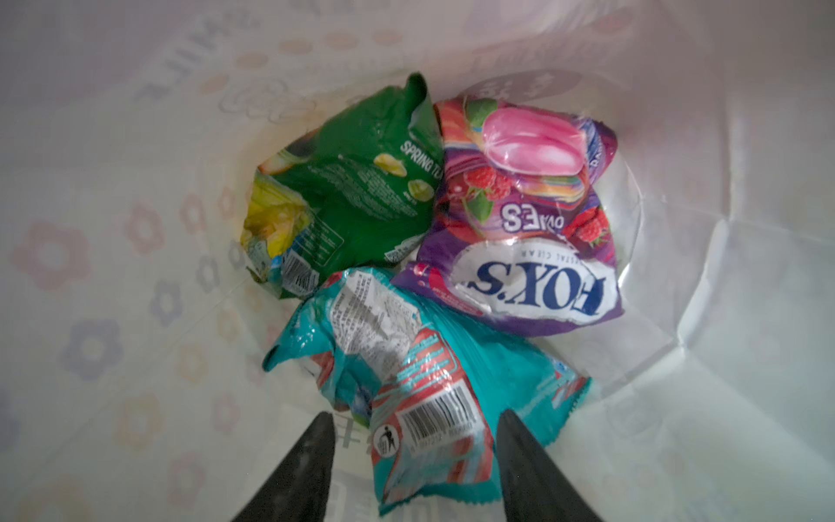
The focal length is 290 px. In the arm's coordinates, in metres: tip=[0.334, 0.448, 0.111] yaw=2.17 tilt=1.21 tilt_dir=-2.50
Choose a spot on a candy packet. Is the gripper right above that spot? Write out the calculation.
Candy packet: pixel (517, 262)
Where the gripper would land: (427, 451)
Error right in the image ≈ 0.046 m
Error up in the image ≈ 0.062 m
Image right, in the arm's axes = (cos(yaw), sin(yaw)) = (cos(2.17), sin(2.17)) = (-0.564, 0.826)
Image up, in the arm's axes = (-sin(yaw), cos(yaw)) = (-0.826, -0.564)
Move = error right · image right + error up · image up = 0.046 · (-0.564, 0.826) + 0.062 · (-0.826, -0.564) = (-0.077, 0.003) m
Goal = tip + move = (0.334, 0.448) + (-0.077, 0.003) = (0.257, 0.451) m
Distance to move = √((-0.077)² + 0.003²) = 0.077 m
Lined up (within 0.02 m)? 0.077 ≥ 0.02, so no
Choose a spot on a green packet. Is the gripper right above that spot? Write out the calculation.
Green packet: pixel (343, 192)
Where the gripper would land: (427, 451)
Error right in the image ≈ -0.036 m
Error up in the image ≈ 0.096 m
Image right, in the arm's axes = (cos(yaw), sin(yaw)) = (cos(2.17), sin(2.17)) = (-0.564, 0.826)
Image up, in the arm's axes = (-sin(yaw), cos(yaw)) = (-0.826, -0.564)
Move = error right · image right + error up · image up = -0.036 · (-0.564, 0.826) + 0.096 · (-0.826, -0.564) = (-0.059, -0.084) m
Goal = tip + move = (0.334, 0.448) + (-0.059, -0.084) = (0.275, 0.364) m
Distance to move = √((-0.059)² + (-0.084)²) = 0.103 m
Lined up (within 0.02 m)? 0.103 ≥ 0.02, so no
